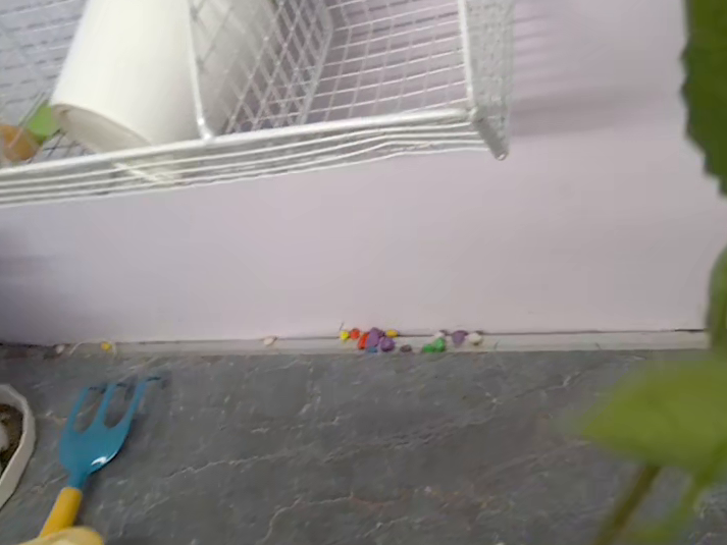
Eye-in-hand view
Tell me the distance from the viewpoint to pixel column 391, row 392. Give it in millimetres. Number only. 550
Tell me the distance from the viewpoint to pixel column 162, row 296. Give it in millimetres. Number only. 627
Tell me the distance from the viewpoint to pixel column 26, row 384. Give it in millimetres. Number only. 701
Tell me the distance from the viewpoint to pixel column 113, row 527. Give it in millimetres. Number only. 548
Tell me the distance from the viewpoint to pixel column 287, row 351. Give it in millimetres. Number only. 617
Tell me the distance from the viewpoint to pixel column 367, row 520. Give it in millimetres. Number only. 482
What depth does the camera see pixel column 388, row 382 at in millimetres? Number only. 557
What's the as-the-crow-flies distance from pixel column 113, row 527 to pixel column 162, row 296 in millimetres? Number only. 183
